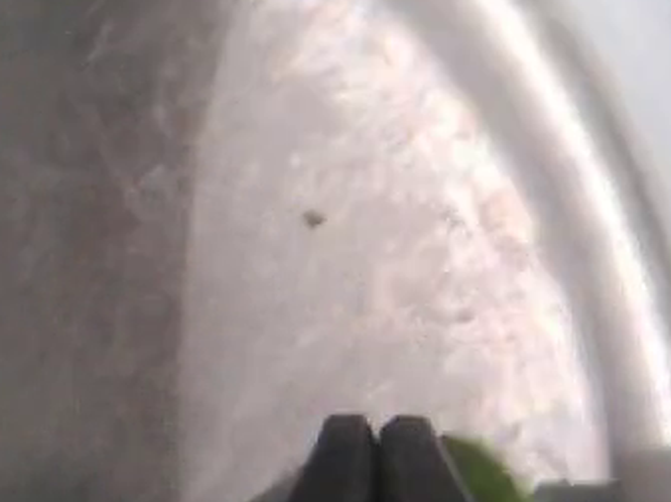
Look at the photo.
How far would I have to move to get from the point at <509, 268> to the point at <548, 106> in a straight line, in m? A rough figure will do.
0.05 metres
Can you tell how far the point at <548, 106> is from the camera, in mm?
227 millimetres
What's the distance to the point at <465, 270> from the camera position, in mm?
192 millimetres
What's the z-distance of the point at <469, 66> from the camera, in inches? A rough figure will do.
8 inches
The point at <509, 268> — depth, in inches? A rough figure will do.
8 inches
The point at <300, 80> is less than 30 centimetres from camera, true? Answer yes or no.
yes
